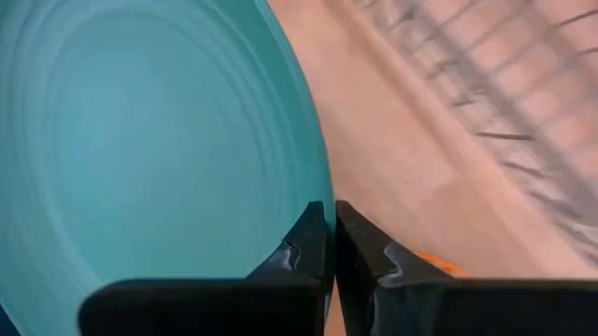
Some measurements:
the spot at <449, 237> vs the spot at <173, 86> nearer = the spot at <173, 86>
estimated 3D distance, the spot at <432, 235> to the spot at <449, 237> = 1.5 cm
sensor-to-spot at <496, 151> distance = 25.8 cm
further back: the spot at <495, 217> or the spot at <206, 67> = the spot at <495, 217>
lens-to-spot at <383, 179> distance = 27.4 cm
